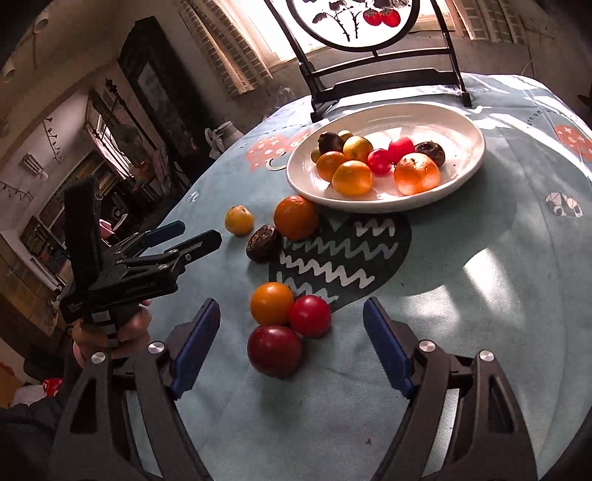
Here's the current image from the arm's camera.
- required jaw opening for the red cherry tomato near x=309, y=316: 3.0 centimetres
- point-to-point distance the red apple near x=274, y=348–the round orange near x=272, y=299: 4.2 centimetres
